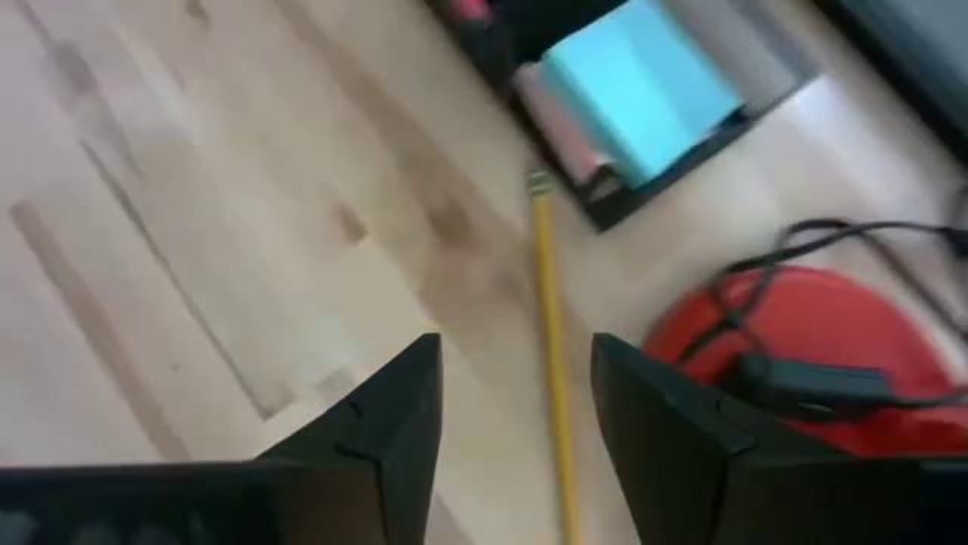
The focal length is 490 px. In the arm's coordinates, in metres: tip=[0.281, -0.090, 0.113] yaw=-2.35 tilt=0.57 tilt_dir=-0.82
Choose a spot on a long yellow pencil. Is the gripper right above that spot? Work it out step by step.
Long yellow pencil: pixel (551, 356)
Where the gripper would land: (498, 363)
Offset right in the image ≈ 0.025 m
Offset up in the image ≈ 0.003 m
Image right, in the arm's axes = (cos(yaw), sin(yaw)) = (cos(-2.35), sin(-2.35)) = (-0.703, -0.711)
Image up, in the arm's axes = (-sin(yaw), cos(yaw)) = (0.711, -0.703)
Move = offset right * image right + offset up * image up = 0.025 * (-0.703, -0.711) + 0.003 * (0.711, -0.703) = (-0.015, -0.020) m
New position = tip + move = (0.281, -0.090) + (-0.015, -0.020) = (0.266, -0.110) m
Length of the move = sqrt((-0.015)^2 + (-0.020)^2) = 0.025 m
Lined up (within 0.02 m)? 0.025 >= 0.02, so no
